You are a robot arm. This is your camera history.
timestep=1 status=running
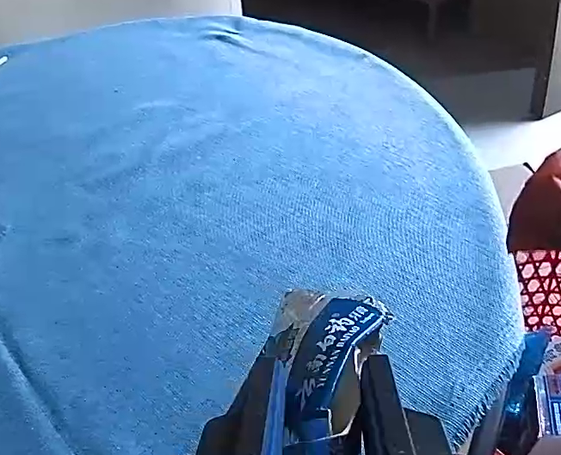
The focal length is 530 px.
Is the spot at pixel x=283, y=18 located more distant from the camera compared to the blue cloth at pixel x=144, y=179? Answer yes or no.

Yes.

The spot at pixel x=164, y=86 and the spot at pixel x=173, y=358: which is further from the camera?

The spot at pixel x=164, y=86.

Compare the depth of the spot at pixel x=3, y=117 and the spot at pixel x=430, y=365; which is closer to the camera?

The spot at pixel x=430, y=365.

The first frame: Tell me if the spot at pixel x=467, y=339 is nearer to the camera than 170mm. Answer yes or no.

No.

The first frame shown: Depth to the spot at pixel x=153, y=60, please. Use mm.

Approx. 593mm.

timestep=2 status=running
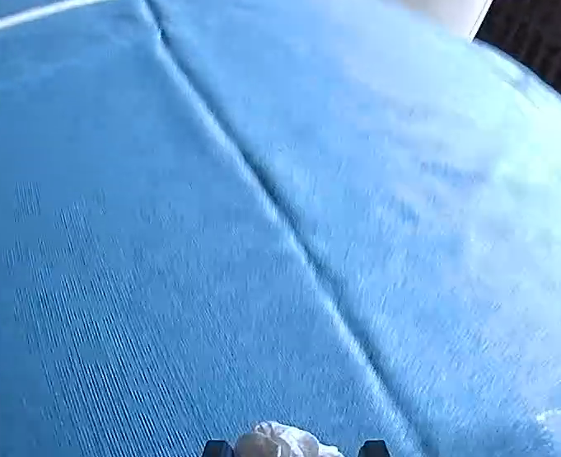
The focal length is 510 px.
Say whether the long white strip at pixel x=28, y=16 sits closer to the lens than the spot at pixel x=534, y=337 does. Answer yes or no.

No.

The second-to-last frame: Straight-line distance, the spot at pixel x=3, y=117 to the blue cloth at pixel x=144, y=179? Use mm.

Approx. 269mm.

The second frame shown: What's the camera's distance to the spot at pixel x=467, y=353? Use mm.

Approx. 223mm.

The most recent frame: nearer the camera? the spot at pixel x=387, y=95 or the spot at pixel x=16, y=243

The spot at pixel x=16, y=243.

